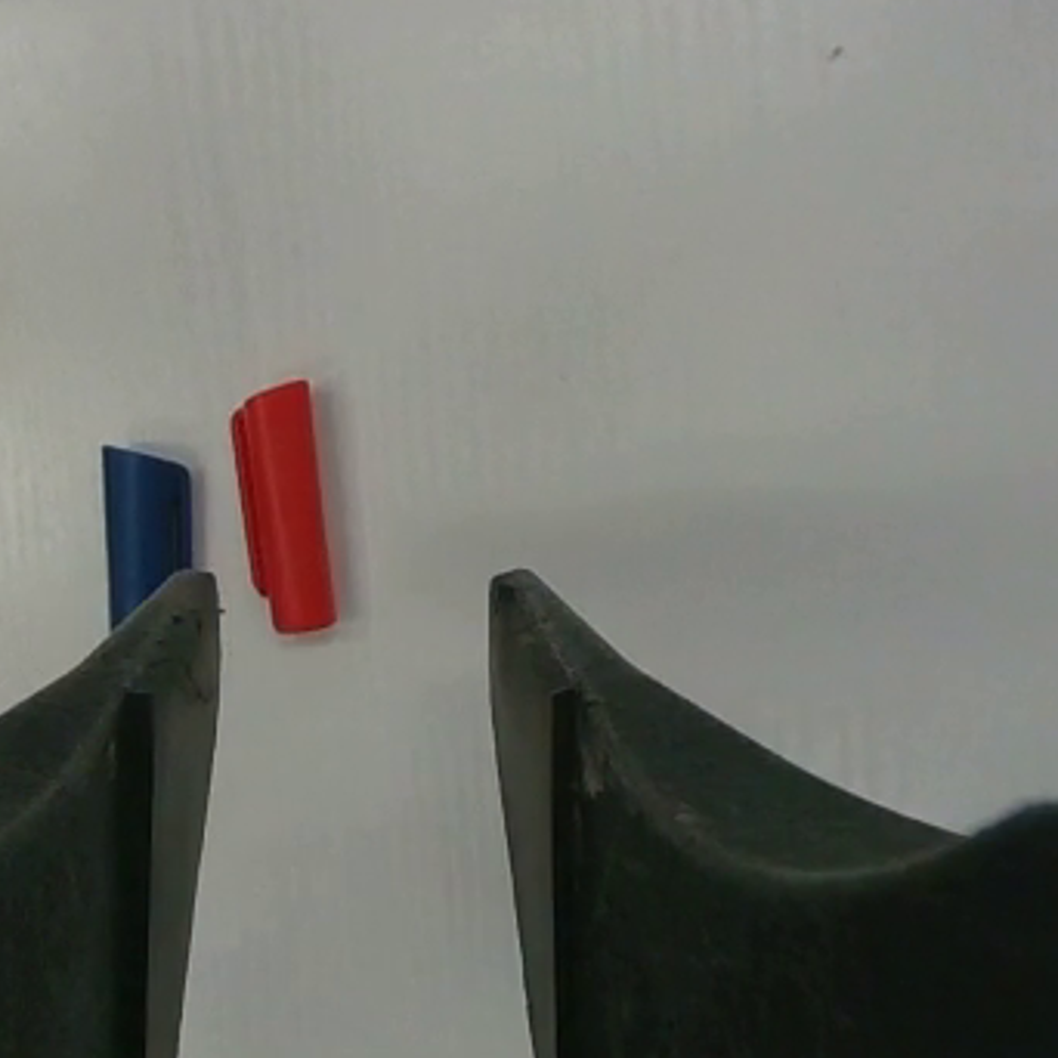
Input: Measure the width of the red cap from the image. Answer in millimetres. Return JSON.
Output: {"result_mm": 13}
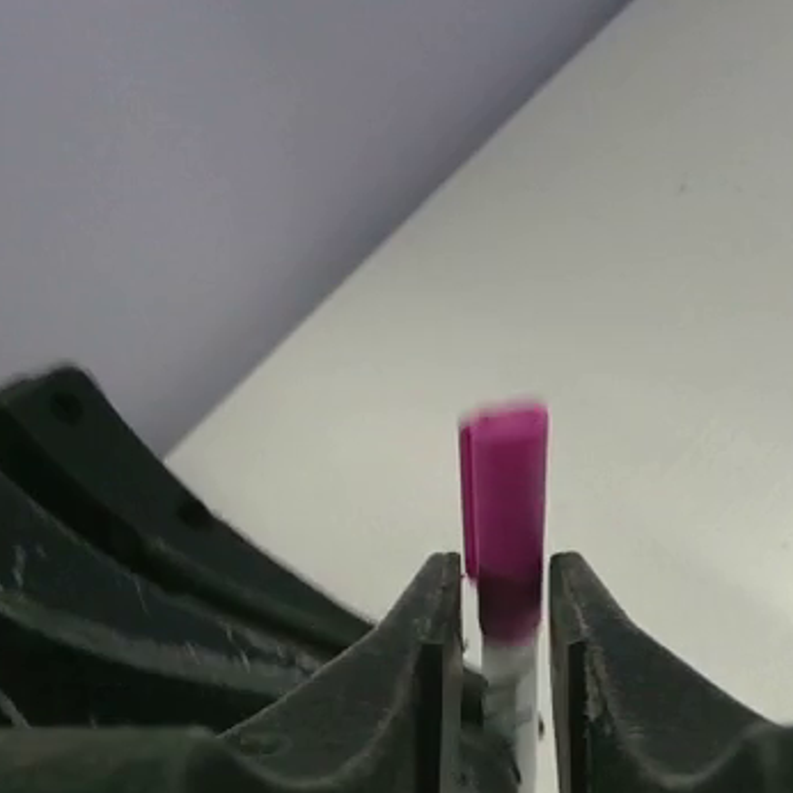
Input: Measure the width of the purple cap from the image. Answer in millimetres. Return JSON.
Output: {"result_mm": 12}
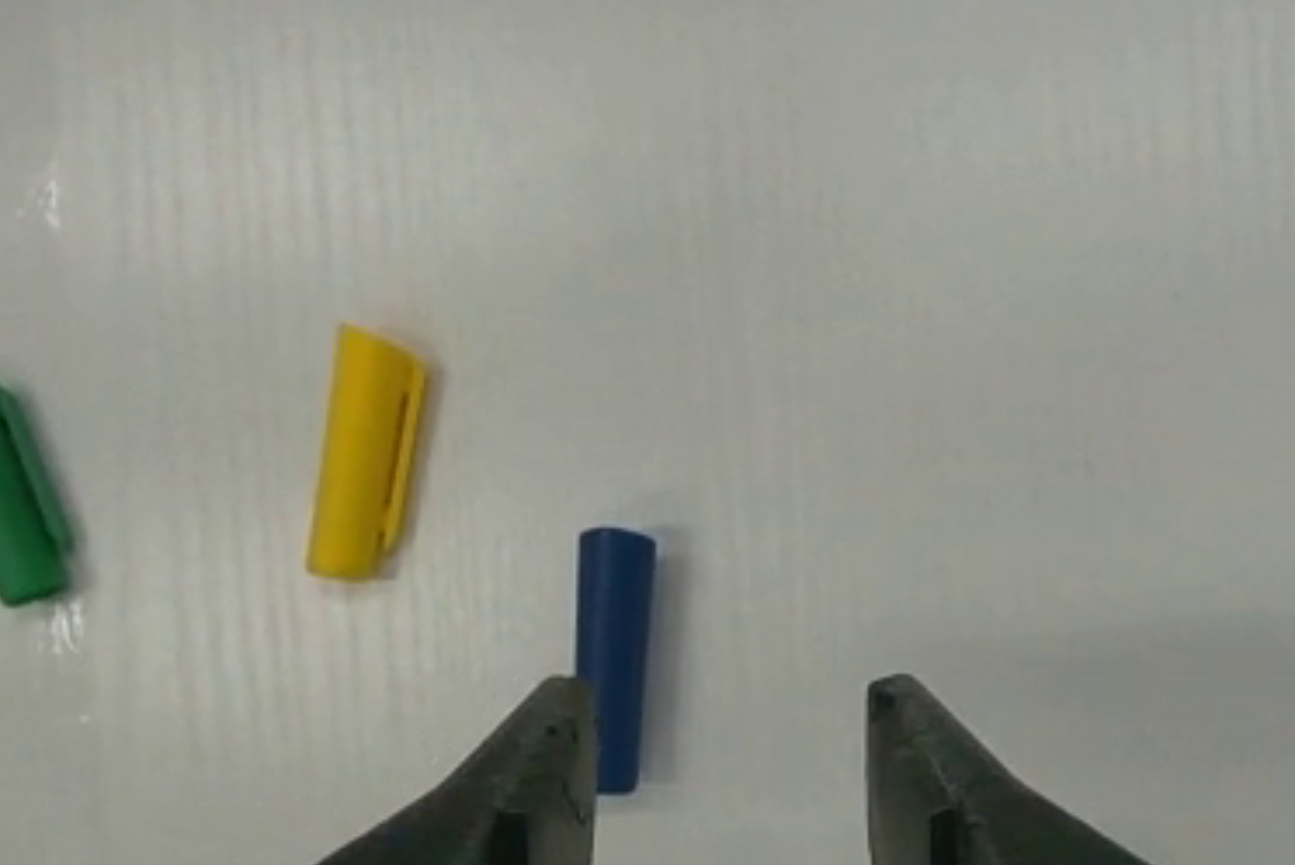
Input: Measure the width of the yellow cap from the image. Answer in millimetres. Return JSON.
Output: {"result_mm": 14}
